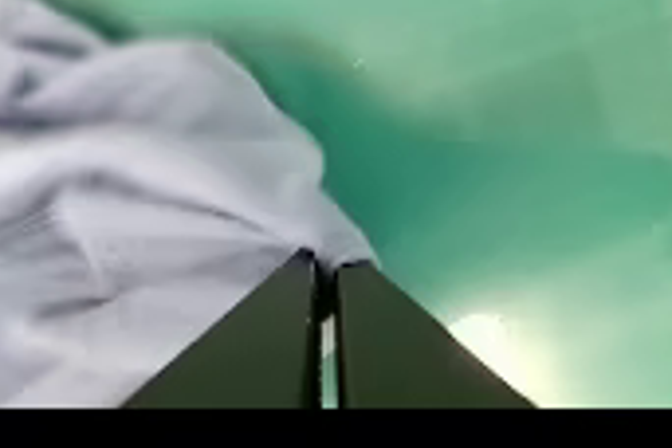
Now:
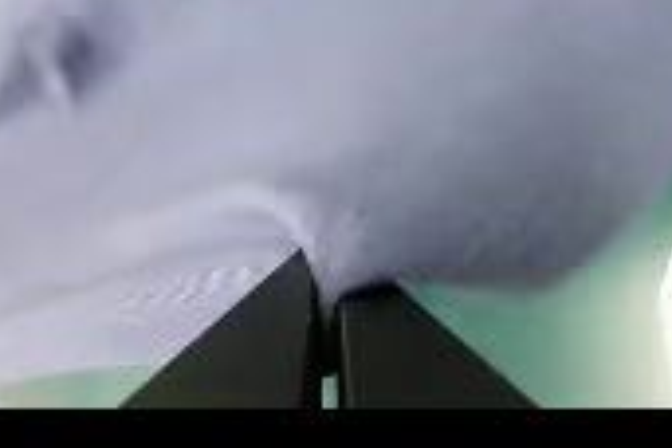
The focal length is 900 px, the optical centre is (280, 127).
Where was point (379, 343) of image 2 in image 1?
on the gripper
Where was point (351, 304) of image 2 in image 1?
on the gripper
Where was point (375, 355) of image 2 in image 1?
on the gripper
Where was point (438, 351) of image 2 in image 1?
on the gripper
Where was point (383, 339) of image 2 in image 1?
on the gripper
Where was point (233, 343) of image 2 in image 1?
on the gripper
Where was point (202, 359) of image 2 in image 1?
on the gripper
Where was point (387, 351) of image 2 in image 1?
on the gripper
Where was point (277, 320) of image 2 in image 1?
on the gripper
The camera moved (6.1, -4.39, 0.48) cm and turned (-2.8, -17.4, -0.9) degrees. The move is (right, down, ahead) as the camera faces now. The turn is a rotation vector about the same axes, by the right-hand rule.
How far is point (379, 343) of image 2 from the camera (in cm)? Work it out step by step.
Same point in image 1: it moves with the camera, so can't triangulate
Depth ≈ 12.2 cm
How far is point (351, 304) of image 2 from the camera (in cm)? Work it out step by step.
Same point in image 1: it moves with the camera, so can't triangulate
Depth ≈ 13.8 cm
